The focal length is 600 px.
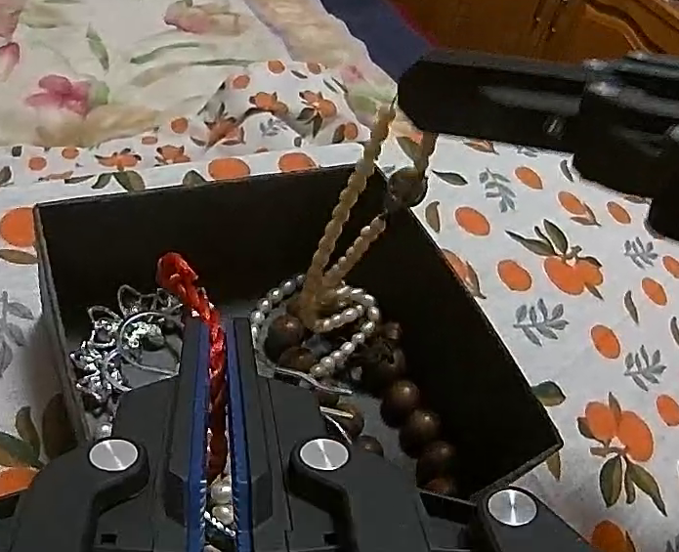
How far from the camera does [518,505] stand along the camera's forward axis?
0.250 ft

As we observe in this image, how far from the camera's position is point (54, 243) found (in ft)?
0.573

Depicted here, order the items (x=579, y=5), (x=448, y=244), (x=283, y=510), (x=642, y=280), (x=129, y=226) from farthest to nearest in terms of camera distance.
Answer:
1. (x=579, y=5)
2. (x=642, y=280)
3. (x=448, y=244)
4. (x=129, y=226)
5. (x=283, y=510)

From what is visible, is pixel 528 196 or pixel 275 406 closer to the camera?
pixel 275 406

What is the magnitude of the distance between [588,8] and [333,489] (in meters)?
1.502

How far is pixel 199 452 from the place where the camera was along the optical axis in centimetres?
8.6

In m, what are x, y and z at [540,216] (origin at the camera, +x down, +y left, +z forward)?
(-0.032, -0.122, 0.347)

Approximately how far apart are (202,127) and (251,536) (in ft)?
2.085

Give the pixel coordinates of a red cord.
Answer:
[194, 296]

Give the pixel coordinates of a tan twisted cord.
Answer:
(336, 231)

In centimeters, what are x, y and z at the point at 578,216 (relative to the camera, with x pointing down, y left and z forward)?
(-3.3, -15.4, 36.2)

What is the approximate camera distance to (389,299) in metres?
0.233

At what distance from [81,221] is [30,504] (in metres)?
0.126

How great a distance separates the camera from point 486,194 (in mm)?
343

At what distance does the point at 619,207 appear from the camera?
0.386 meters

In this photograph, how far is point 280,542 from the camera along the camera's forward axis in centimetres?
7.3

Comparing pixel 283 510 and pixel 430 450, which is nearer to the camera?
pixel 283 510

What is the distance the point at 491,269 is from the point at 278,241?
126 mm

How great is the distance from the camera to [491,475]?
0.648ft

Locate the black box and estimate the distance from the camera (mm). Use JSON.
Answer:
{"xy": [494, 354], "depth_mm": 191}
